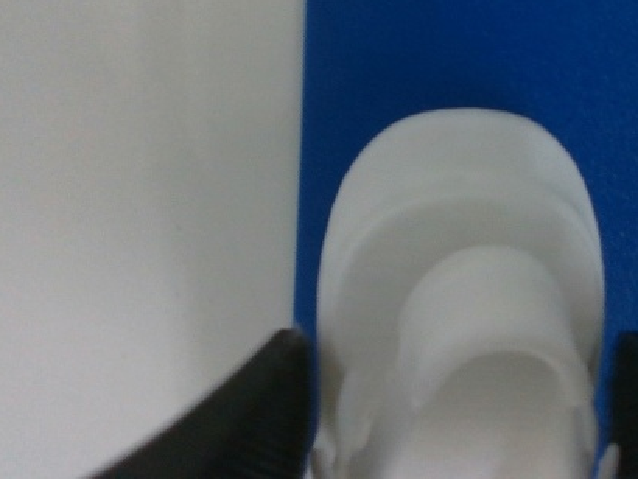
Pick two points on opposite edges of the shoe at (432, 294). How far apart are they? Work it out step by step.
Physical span: about 5.0 cm
Edges: (319, 291), (602, 301)
Span in pixels = sqrt((602 - 319)^2 + (301 - 291)^2) = 283 px
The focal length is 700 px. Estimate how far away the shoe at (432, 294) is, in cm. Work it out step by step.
Depth = focal length * physical span / span in pixels = 700 * 5.0 / 283 = 12.4 cm
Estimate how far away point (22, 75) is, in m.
0.122
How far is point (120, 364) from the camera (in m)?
0.142
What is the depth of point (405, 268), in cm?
11.6
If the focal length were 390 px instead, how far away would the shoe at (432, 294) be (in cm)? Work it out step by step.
Depth = focal length * physical span / span in pixels = 390 * 5.0 / 283 = 6.9 cm
